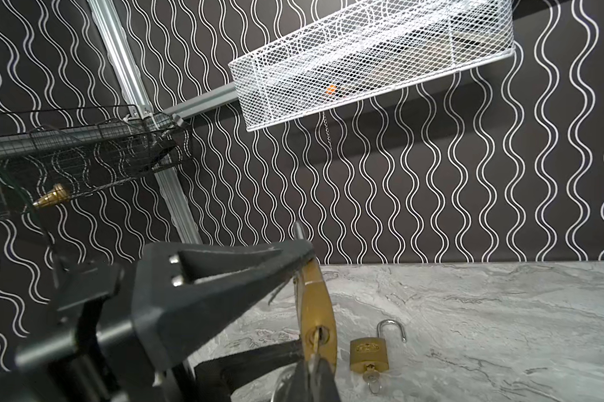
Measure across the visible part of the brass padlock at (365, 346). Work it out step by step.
True size ≈ 5.0 cm
Opposite edges: (353, 340), (388, 359)
Size in pixels = sqrt((388 - 353)^2 + (359 - 340)^2) = 40 px
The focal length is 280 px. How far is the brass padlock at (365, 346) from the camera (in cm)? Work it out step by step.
Distance = focal length * true size / size in pixels = 280 * 5.0 / 40 = 35.0 cm
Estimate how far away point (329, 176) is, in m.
0.611
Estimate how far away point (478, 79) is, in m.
0.449
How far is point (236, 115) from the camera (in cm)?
65.3
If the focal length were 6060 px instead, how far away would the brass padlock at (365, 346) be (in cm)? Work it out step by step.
Distance = focal length * true size / size in pixels = 6060 * 5.0 / 40 = 757.5 cm
